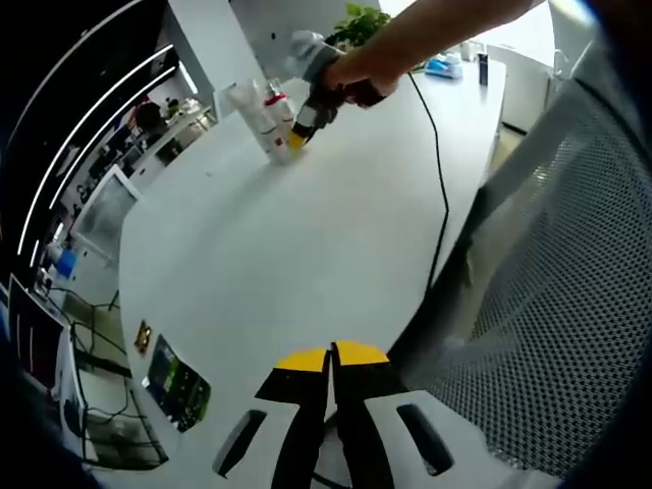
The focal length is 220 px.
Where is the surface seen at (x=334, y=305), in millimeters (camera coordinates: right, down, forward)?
(5, 63, 219)

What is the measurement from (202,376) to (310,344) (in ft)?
0.53

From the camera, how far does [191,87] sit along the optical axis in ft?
11.03

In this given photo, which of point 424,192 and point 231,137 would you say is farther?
point 231,137

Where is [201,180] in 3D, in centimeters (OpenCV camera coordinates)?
(-35.5, -17.5, 50.1)

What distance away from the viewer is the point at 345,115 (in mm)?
463

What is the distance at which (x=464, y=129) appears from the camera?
12.84 inches

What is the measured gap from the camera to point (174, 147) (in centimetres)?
286.7

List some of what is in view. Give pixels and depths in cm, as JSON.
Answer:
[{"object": "white table", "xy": [285, 245], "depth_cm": 28.2}]

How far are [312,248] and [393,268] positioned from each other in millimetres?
103

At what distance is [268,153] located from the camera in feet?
1.25

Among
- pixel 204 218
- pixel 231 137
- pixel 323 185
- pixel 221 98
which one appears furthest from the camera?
pixel 221 98

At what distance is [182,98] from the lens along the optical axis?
3495mm

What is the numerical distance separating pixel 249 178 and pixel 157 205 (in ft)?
1.44

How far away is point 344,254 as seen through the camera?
0.25 metres

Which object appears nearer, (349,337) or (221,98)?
(349,337)

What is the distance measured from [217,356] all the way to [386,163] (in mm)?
367

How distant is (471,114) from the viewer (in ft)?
1.16
